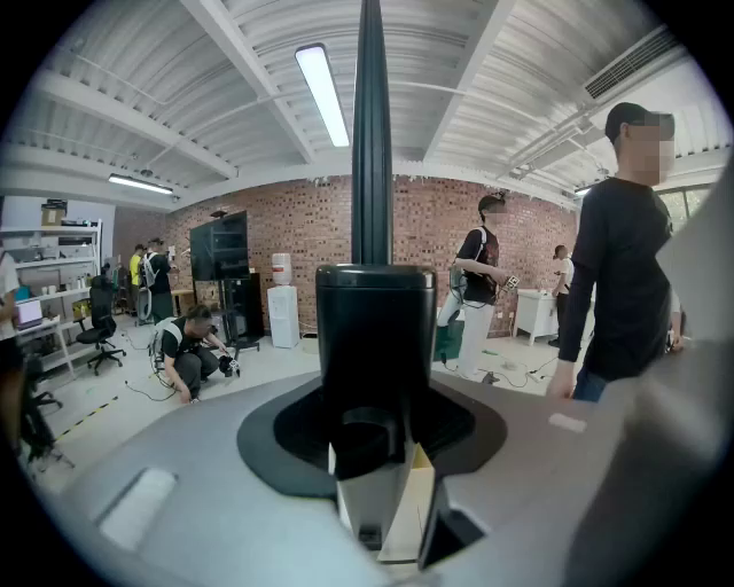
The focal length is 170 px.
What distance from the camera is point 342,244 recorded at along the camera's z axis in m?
2.218

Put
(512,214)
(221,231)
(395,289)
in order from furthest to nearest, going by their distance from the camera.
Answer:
(512,214), (221,231), (395,289)

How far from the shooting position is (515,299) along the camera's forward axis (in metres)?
2.222

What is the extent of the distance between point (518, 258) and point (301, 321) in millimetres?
3394

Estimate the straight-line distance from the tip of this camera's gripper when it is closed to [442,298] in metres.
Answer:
2.404

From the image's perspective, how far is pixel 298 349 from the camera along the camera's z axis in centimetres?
207.3

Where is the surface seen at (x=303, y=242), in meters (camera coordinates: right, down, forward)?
(-0.894, -0.664, 2.220)

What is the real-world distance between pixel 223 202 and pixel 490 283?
370.9 cm

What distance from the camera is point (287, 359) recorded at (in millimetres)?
1822

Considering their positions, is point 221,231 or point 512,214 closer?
point 221,231

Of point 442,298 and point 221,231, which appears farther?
point 442,298

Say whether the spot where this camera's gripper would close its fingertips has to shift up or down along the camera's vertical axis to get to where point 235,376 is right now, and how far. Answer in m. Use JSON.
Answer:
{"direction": "down", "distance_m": 0.799}

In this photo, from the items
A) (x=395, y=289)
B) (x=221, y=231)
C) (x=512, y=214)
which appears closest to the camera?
(x=395, y=289)

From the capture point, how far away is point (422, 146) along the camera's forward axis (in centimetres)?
188.2

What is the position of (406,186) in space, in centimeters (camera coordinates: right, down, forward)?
(49.4, -140.3, 207.9)

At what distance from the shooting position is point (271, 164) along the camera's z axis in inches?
80.59

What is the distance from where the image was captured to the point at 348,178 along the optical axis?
2.075 metres

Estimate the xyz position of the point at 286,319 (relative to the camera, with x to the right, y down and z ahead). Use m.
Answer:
(-1.031, 0.347, 2.015)

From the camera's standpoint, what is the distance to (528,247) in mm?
2096

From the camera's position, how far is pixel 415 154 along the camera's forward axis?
1.987 m

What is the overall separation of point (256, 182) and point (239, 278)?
5.487 ft

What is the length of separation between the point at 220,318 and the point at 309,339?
119.8cm

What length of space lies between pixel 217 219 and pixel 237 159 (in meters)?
1.335

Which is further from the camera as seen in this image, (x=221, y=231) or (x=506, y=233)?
(x=506, y=233)

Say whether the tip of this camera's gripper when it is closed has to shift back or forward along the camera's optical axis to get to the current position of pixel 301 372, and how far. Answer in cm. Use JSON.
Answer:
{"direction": "forward", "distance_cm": 149.7}

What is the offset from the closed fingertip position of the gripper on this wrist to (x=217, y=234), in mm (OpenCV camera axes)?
(-1633, -664, 1346)

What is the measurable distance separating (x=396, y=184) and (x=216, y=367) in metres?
2.889
